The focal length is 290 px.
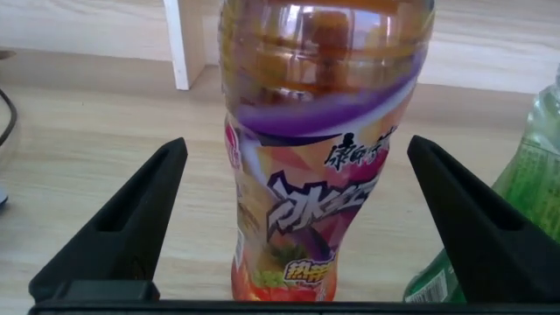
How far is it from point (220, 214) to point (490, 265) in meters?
0.202

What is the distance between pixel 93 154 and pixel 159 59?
0.885ft

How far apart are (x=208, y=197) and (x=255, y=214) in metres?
0.162

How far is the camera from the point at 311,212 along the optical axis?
9.8 centimetres

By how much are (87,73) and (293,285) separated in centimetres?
47.7

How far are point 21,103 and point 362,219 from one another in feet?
1.424

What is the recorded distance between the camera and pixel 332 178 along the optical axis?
0.086 m

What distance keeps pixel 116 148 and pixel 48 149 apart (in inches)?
2.66

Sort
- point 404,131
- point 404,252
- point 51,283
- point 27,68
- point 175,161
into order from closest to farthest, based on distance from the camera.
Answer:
point 51,283, point 175,161, point 404,252, point 404,131, point 27,68

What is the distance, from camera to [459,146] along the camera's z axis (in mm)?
349

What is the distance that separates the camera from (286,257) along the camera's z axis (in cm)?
12.1

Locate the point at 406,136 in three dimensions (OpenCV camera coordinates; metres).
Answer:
(0.160, -0.027, 0.360)

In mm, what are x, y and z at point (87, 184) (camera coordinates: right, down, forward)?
(-176, 24, 263)

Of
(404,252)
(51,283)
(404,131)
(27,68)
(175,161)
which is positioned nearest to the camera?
(51,283)

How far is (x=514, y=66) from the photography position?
44.9 cm

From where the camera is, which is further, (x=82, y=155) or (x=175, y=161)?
(x=82, y=155)

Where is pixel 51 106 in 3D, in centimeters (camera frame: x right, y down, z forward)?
(-29.1, -6.6, 36.6)

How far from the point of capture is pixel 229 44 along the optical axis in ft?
0.241

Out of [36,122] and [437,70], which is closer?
[36,122]

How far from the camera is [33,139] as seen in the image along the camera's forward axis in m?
0.310

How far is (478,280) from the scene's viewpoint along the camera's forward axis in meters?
0.080

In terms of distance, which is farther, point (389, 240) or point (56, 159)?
point (56, 159)

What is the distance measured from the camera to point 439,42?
1.422 feet
